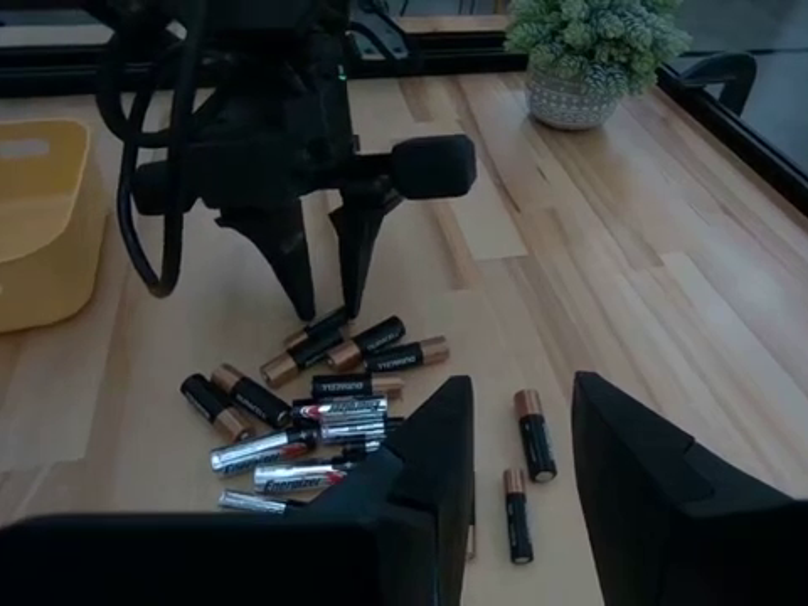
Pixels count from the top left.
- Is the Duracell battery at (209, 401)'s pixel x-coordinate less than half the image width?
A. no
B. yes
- B
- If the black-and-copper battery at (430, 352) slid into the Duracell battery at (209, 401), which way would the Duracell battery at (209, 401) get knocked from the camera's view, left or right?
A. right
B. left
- B
